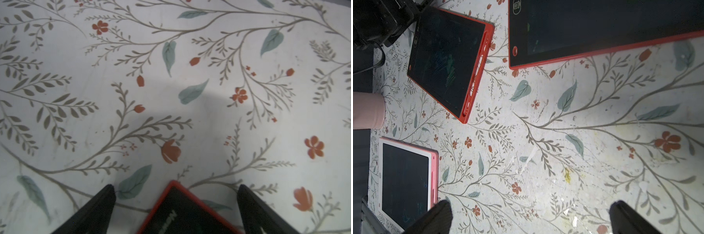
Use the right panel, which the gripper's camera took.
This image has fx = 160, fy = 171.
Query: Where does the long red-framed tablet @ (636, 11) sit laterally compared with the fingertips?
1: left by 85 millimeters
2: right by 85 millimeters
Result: 2
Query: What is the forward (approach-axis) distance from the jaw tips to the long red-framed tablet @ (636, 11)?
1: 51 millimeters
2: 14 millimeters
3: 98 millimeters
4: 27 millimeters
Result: 3
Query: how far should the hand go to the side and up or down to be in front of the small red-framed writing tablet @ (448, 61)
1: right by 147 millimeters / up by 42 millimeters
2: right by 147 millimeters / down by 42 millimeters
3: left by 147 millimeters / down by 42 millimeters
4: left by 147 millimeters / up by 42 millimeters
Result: 4
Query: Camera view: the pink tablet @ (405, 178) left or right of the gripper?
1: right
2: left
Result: 2
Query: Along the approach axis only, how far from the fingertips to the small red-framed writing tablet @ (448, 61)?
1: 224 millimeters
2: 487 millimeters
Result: 1
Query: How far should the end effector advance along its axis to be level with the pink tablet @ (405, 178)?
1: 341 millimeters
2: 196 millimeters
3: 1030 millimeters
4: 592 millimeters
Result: 2
